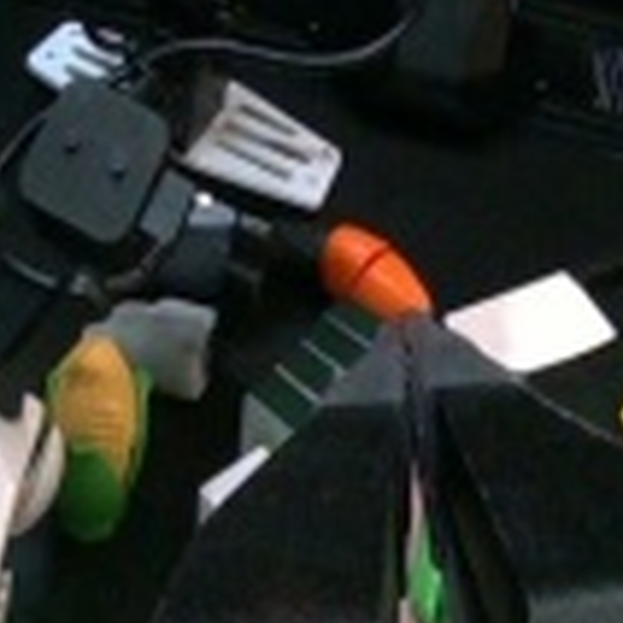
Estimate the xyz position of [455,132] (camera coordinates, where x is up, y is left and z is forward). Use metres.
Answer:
(0.103, -0.110, 0.692)

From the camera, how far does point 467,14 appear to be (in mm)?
686

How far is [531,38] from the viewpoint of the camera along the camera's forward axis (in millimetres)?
818

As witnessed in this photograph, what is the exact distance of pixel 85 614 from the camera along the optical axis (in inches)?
16.18

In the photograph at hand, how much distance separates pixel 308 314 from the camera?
545 millimetres

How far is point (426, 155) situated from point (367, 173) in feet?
0.17

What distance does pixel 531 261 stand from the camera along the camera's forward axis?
1.998 ft

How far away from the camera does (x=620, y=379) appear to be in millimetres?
547

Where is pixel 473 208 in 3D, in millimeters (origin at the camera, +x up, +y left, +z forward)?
(54, -113, 636)

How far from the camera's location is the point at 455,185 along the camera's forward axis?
25.69 inches

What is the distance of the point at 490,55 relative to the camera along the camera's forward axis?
0.71 meters

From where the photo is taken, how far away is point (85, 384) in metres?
0.39

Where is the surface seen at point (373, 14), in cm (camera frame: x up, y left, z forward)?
(18.0, -5.0, 73.0)
